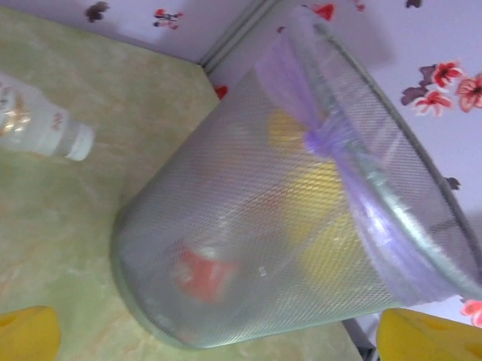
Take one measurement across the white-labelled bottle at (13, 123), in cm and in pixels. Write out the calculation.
Real span: about 5.3 cm
Opposite edges: (5, 147), (24, 93)
Apparent span = sqrt((24 - 5)^2 + (147 - 93)^2) = 57 px
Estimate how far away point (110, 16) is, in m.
0.55
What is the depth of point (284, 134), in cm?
19.9
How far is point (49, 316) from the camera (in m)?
0.09
